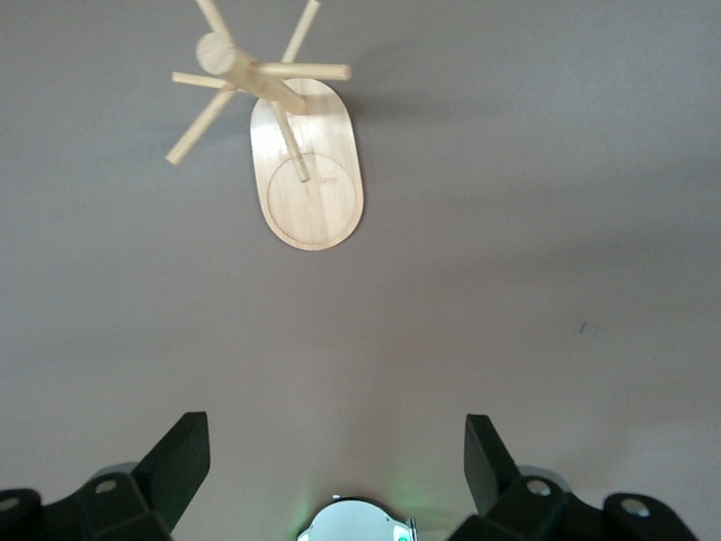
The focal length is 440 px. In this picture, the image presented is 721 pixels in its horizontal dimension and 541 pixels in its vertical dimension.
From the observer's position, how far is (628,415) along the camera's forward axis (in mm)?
656

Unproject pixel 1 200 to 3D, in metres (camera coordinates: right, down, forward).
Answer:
(-0.502, -0.104, 0.599)

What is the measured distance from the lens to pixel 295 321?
2.077 ft

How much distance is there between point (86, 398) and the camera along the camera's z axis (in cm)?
67.6

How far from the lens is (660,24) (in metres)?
0.521

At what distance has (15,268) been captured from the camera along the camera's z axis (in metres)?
0.624

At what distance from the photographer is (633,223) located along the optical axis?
0.583 meters

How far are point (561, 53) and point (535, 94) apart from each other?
0.054 m

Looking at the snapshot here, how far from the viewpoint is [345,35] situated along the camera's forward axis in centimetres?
53.6

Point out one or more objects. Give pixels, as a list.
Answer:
- rack (310, 169)

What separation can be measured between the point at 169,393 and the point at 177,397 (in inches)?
0.52

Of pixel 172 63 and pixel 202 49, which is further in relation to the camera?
pixel 172 63

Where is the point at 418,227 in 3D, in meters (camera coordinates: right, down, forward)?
(0.074, -0.065, 0.593)

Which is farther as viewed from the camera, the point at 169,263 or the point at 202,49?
the point at 169,263

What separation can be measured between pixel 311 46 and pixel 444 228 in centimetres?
28.6

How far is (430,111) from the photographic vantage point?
55.5cm

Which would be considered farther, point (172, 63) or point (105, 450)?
point (105, 450)

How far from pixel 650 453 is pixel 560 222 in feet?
1.319
